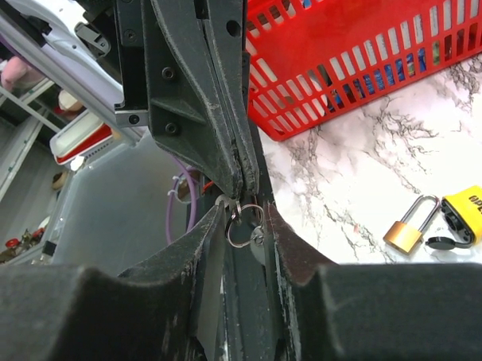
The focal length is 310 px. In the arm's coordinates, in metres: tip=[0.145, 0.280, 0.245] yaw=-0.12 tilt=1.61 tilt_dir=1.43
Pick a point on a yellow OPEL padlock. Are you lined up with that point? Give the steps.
Yellow OPEL padlock: at (474, 217)
Where the gripper would land if lowered vertically: (243, 213)
Gap right in the picture ≈ 0.127 m
Gap up in the picture ≈ 0.073 m
Picture right, in the arm's axes = (cos(yaw), sin(yaw)) = (cos(-0.12), sin(-0.12)) = (0.993, -0.120)
Picture up, in the arm's axes = (-sin(yaw), cos(yaw)) = (0.120, 0.993)
Move = gap right × picture right + gap up × picture up = 0.127 × (0.993, -0.120) + 0.073 × (0.120, 0.993) = (0.135, 0.057) m
New position = tip + move = (0.145, 0.280) + (0.135, 0.057) = (0.280, 0.337) m
Length of the move = √(0.135² + 0.057²) = 0.147 m
Lined up (within 0.02 m)? 0.147 ≥ 0.02, so no
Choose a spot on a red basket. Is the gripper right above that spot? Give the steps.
Red basket: at (332, 44)
Where the gripper would land if lowered vertically: (243, 213)
Gap right in the picture ≈ 0.064 m
Gap up in the picture ≈ 0.285 m
Picture right, in the arm's axes = (cos(yaw), sin(yaw)) = (cos(-0.12), sin(-0.12)) = (0.993, -0.120)
Picture up, in the arm's axes = (-sin(yaw), cos(yaw)) = (0.120, 0.993)
Move = gap right × picture right + gap up × picture up = 0.064 × (0.993, -0.120) + 0.285 × (0.120, 0.993) = (0.098, 0.275) m
New position = tip + move = (0.145, 0.280) + (0.098, 0.275) = (0.243, 0.555) m
Length of the move = √(0.098² + 0.275²) = 0.292 m
Lined up (within 0.02 m)? 0.292 ≥ 0.02, so no
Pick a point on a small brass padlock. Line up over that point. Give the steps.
Small brass padlock: at (402, 237)
Where the gripper would land if lowered vertically: (243, 213)
Gap right in the picture ≈ 0.062 m
Gap up in the picture ≈ 0.079 m, ignoring height (the point only appears below the landing spot because of the viewpoint)
Picture right, in the arm's axes = (cos(yaw), sin(yaw)) = (cos(-0.12), sin(-0.12)) = (0.993, -0.120)
Picture up, in the arm's axes = (-sin(yaw), cos(yaw)) = (0.120, 0.993)
Move = gap right × picture right + gap up × picture up = 0.062 × (0.993, -0.120) + 0.079 × (0.120, 0.993) = (0.071, 0.071) m
New position = tip + move = (0.145, 0.280) + (0.071, 0.071) = (0.216, 0.351) m
Length of the move = √(0.071² + 0.071²) = 0.100 m
Lined up already (within 0.02 m)? 0.100 ≥ 0.02, so no
